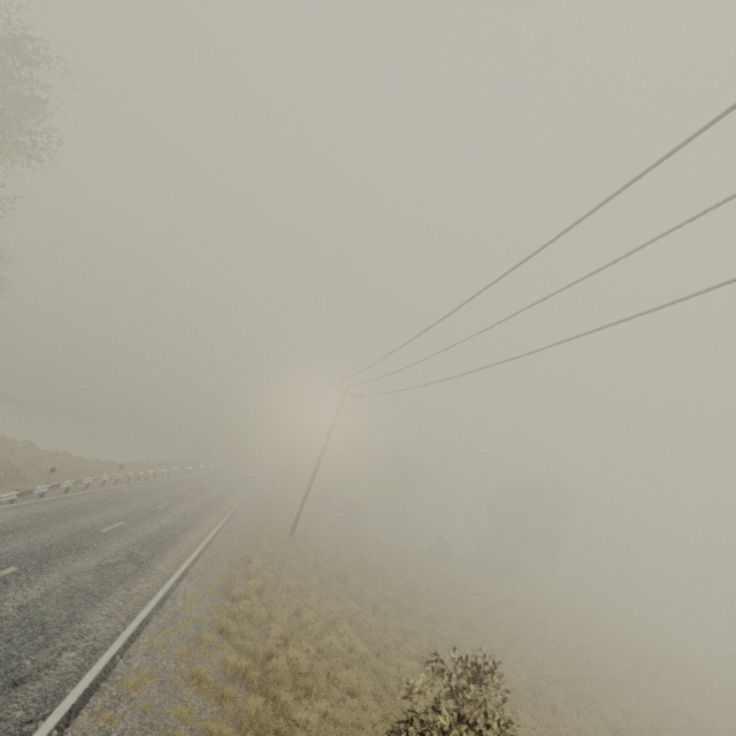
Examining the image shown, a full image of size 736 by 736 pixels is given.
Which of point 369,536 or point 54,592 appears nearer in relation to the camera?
point 54,592

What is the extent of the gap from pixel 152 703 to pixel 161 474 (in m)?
32.4

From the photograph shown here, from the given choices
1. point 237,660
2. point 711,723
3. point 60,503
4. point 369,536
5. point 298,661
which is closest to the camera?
point 237,660

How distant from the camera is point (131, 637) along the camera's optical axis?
9109 mm

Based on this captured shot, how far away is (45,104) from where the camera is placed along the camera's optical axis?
1661cm

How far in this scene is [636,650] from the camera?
29219 millimetres

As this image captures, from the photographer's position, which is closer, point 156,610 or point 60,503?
point 156,610

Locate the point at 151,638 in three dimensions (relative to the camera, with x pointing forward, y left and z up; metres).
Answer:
(9.52, 5.61, -7.00)

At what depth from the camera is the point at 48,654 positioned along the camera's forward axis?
7441mm

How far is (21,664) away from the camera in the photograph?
22.8 feet

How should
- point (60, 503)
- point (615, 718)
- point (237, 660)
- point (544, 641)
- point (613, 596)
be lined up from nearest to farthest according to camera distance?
point (237, 660)
point (615, 718)
point (60, 503)
point (544, 641)
point (613, 596)

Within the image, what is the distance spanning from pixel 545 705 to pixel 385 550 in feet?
78.0

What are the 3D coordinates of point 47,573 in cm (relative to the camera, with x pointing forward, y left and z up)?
(1037, 902, -578)

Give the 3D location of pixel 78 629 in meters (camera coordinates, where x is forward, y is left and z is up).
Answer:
(8.54, 6.71, -6.07)

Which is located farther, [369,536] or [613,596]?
[613,596]
